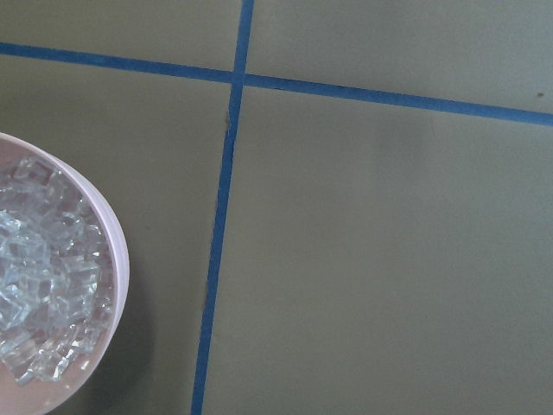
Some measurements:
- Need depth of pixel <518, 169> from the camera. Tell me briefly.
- Close to 349 millimeters.
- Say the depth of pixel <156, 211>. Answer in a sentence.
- I'd say 352 millimeters.
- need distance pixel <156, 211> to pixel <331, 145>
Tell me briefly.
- ~164 millimeters
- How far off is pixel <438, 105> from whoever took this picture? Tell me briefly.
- Maybe 346 millimeters.
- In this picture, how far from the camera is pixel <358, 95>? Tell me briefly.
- Somewhere near 346 millimeters.
